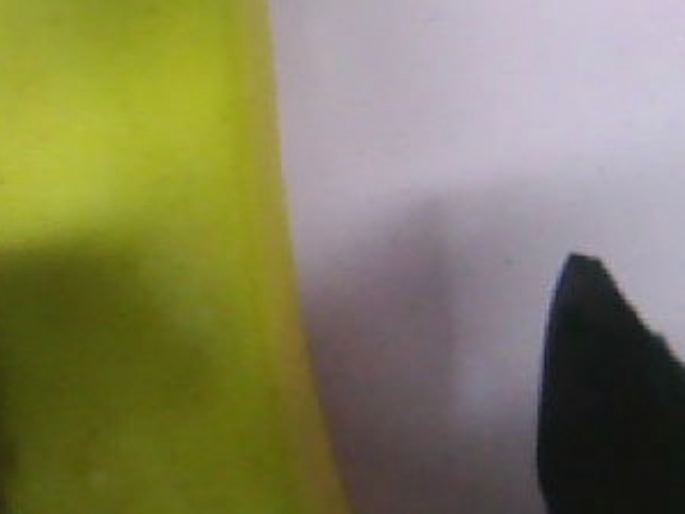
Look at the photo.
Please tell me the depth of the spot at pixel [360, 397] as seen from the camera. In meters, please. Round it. 0.17 m.
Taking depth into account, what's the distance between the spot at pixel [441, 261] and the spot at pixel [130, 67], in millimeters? 66 mm.
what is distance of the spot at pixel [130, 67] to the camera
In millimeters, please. 118 mm.
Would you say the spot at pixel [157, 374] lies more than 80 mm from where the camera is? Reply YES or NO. YES.
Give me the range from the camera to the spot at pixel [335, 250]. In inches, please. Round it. 6 in.
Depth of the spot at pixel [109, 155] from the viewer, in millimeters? 117 mm.
